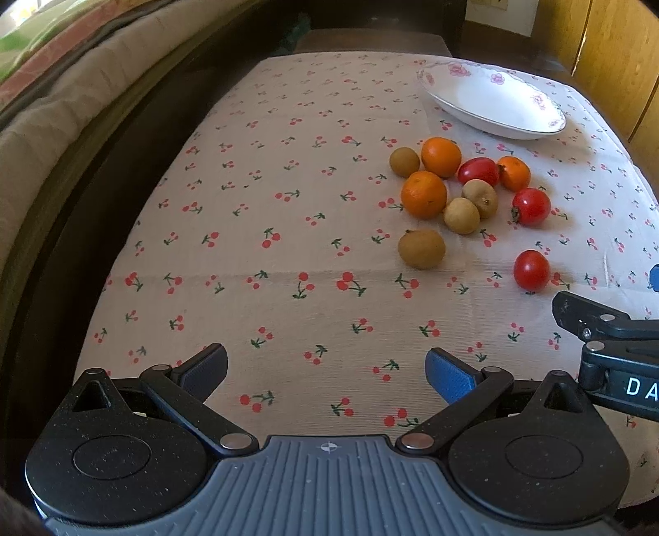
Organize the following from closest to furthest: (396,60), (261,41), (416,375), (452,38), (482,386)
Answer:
1. (482,386)
2. (416,375)
3. (396,60)
4. (261,41)
5. (452,38)

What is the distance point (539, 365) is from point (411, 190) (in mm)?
147

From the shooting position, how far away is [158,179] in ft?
0.910

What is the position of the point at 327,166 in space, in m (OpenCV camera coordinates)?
(-0.001, -0.097, 0.255)

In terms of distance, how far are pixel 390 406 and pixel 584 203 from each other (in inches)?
10.78

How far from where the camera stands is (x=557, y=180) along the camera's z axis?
9.35 inches

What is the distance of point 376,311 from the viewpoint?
0.187 metres

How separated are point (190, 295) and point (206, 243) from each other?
4.4 centimetres

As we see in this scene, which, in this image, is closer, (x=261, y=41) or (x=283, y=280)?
(x=283, y=280)

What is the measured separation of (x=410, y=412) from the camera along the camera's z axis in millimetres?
155

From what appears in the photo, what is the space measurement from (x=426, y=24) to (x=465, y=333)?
1.096m

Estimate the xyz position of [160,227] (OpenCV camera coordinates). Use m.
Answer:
(-0.141, -0.043, 0.229)

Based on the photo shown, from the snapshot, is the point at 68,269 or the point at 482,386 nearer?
the point at 482,386

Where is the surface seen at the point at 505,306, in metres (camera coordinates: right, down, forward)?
(0.117, 0.018, 0.181)

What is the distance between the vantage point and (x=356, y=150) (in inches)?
10.47

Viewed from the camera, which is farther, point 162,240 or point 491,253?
point 162,240

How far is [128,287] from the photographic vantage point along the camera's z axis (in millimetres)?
201

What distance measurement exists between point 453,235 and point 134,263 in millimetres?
248

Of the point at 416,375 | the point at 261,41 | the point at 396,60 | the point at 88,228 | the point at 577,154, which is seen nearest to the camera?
the point at 416,375

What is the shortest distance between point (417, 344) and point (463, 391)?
0.245 feet

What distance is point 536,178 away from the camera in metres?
0.241

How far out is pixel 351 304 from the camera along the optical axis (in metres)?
0.190

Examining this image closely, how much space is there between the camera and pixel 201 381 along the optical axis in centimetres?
11.2
